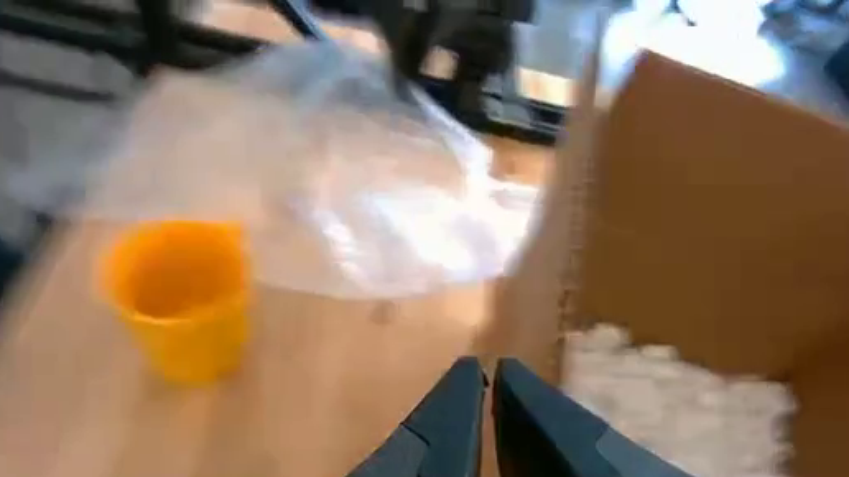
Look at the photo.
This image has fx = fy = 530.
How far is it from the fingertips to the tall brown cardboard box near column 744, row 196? Approx. 26.7 centimetres
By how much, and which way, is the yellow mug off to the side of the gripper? Left: 19.9 centimetres
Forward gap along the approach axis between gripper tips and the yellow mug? Approx. 24.9 centimetres
